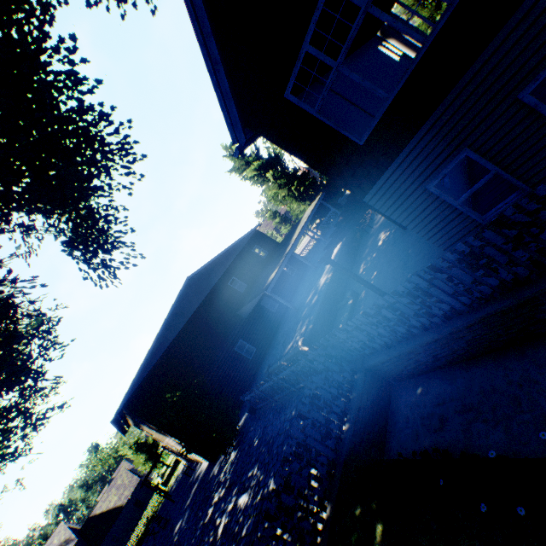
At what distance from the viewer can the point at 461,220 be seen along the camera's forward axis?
21.0ft

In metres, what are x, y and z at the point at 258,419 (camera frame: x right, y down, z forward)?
(-0.78, 7.62, 14.21)

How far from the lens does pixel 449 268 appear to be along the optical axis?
4.64 metres

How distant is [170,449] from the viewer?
27219mm

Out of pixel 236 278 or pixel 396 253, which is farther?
pixel 236 278

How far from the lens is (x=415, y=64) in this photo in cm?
490

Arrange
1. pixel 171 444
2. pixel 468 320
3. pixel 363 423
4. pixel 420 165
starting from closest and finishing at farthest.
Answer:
1. pixel 468 320
2. pixel 420 165
3. pixel 363 423
4. pixel 171 444

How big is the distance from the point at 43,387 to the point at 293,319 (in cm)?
1463

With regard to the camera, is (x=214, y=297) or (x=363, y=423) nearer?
(x=363, y=423)

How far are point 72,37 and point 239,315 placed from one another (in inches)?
754

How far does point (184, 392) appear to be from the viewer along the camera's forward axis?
15617 mm

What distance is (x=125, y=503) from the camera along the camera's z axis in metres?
47.8

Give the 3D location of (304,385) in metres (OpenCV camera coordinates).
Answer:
(1.22, 4.29, 10.43)

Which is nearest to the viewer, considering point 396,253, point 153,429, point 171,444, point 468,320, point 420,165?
point 468,320

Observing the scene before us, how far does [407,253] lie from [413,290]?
691cm

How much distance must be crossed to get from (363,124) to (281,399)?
11564 millimetres

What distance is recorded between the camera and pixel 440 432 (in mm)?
5465

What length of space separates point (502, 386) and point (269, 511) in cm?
703

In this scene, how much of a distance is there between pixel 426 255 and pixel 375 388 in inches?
209

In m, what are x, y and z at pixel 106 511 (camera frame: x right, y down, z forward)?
(-29.44, 42.09, 48.19)

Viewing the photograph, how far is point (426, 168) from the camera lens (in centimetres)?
597

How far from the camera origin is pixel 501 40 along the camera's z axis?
4.33 m

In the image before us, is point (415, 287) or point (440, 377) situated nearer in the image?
point (415, 287)
